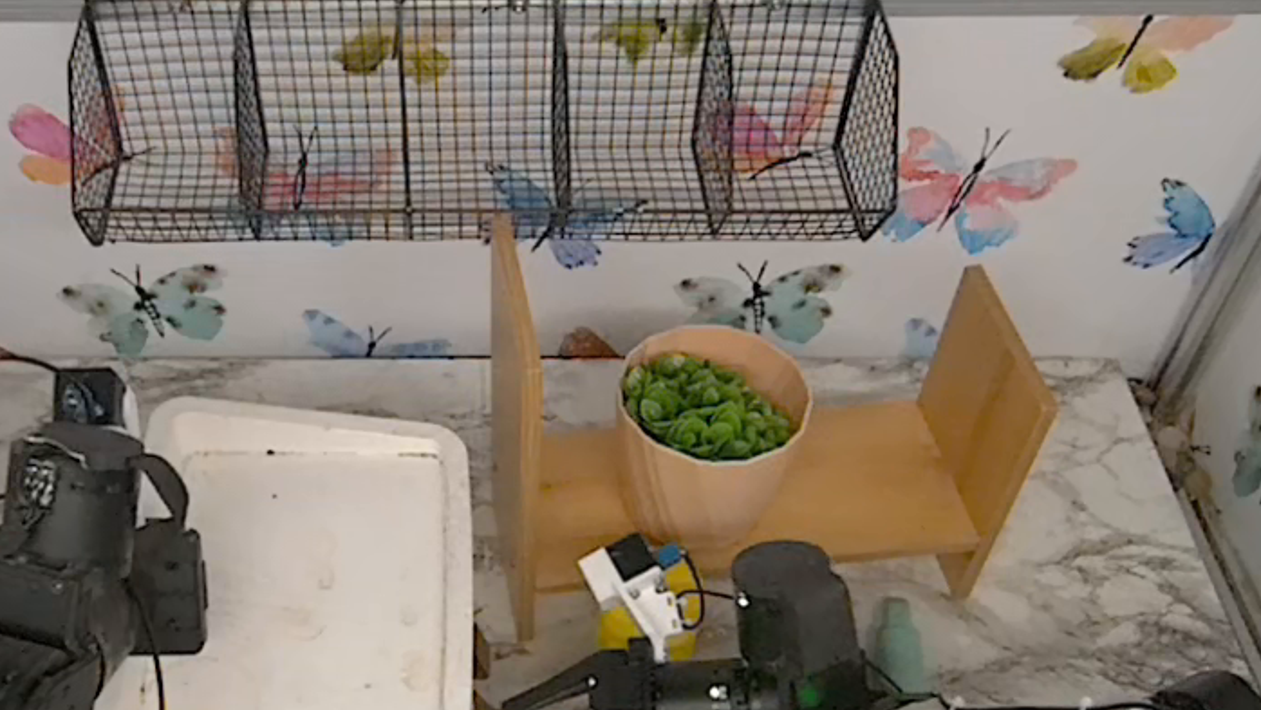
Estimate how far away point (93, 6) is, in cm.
94.0
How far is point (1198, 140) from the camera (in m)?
1.064
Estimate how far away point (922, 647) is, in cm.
104.6
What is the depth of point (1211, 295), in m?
1.168
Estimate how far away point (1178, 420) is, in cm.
125.6
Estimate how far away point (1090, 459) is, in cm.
118.1
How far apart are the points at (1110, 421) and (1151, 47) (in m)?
0.330
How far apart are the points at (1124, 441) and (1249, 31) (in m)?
0.346
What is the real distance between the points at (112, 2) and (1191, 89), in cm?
79.9
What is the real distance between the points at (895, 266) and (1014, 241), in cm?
9.8
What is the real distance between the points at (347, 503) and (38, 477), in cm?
30.2
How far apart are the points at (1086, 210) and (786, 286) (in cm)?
24.8
